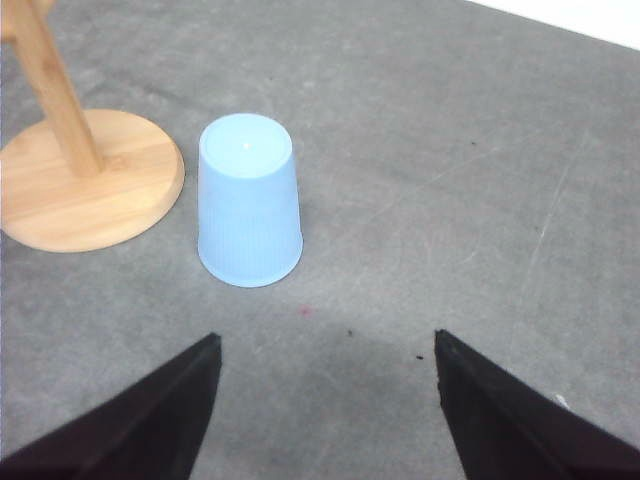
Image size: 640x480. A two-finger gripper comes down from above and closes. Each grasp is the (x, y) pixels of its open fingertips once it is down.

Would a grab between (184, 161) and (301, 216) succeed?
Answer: Yes

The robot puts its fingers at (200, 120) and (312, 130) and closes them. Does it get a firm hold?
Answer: No

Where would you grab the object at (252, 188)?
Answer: [[182, 188], [312, 187]]

